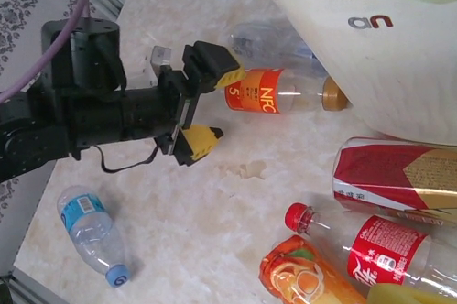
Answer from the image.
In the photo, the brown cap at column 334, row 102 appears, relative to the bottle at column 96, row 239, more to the right.
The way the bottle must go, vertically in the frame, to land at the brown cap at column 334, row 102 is up.
